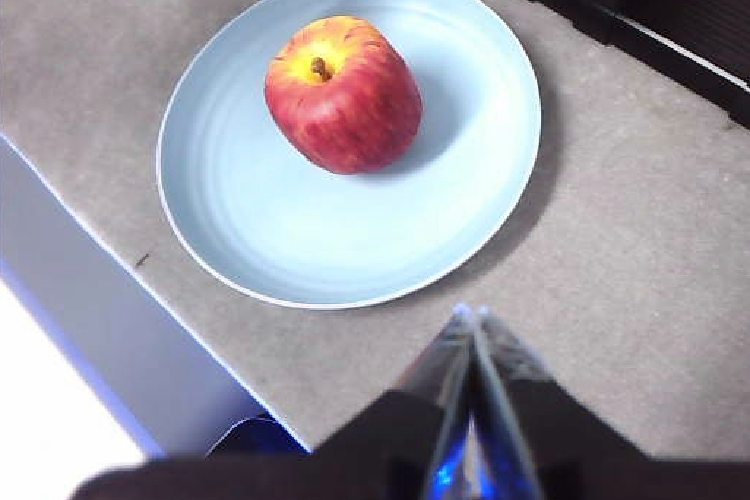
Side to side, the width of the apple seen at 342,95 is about 6.4 cm.
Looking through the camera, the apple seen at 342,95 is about 29.4 cm away.
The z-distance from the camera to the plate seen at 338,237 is 33.6 cm.
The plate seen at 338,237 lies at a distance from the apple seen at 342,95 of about 7.9 cm.
